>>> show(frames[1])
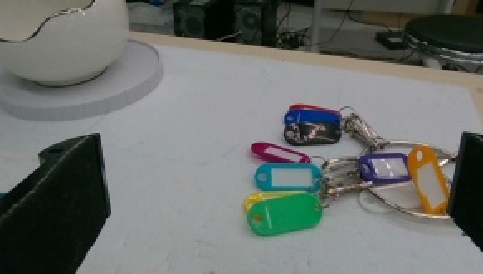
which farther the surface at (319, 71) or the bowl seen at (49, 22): the surface at (319, 71)
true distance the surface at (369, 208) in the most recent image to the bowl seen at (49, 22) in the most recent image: 278 mm
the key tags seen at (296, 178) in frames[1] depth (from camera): 251 mm
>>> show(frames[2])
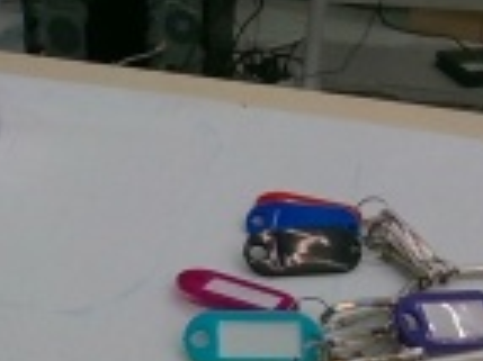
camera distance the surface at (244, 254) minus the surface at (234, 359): 50 mm
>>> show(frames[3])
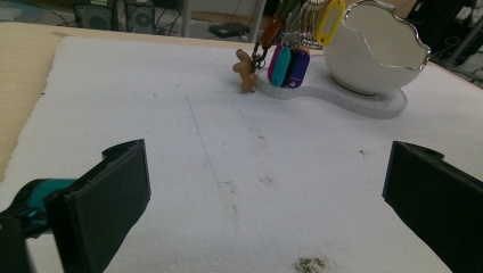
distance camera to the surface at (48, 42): 336 mm
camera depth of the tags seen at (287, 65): 288 mm
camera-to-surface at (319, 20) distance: 270 mm
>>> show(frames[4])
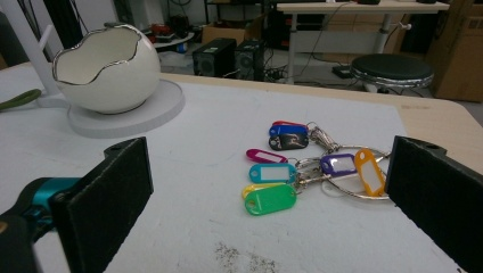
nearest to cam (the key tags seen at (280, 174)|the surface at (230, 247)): the surface at (230, 247)
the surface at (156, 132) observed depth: 326 mm
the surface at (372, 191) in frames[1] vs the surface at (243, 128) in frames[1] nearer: the surface at (372, 191) in frames[1]
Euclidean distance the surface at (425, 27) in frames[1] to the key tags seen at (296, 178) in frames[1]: 950 mm
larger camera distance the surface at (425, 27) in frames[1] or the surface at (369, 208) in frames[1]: the surface at (425, 27) in frames[1]
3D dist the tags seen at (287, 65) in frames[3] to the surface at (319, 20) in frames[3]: 58 mm
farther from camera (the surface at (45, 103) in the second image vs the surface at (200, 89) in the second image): the surface at (200, 89) in the second image
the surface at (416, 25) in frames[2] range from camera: 2453 mm
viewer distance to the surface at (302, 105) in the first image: 333 mm
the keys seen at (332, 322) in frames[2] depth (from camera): 263 mm
